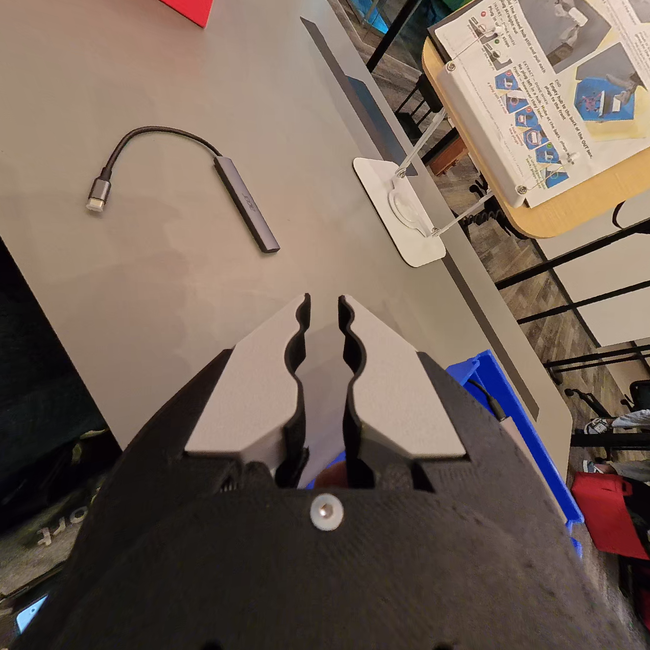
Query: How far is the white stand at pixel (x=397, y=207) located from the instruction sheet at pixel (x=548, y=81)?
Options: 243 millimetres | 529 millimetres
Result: 243 millimetres
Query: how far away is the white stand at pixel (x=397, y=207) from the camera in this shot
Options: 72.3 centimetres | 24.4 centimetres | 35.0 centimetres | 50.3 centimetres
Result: 50.3 centimetres
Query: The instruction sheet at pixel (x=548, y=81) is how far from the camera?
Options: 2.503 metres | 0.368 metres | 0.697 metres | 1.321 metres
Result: 0.368 metres
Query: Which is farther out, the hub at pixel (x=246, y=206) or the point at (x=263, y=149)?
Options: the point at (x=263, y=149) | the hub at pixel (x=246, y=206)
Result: the point at (x=263, y=149)
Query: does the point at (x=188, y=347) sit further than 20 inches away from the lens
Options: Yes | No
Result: No
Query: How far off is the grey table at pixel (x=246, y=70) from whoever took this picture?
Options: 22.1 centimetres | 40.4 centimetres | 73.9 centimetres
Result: 40.4 centimetres
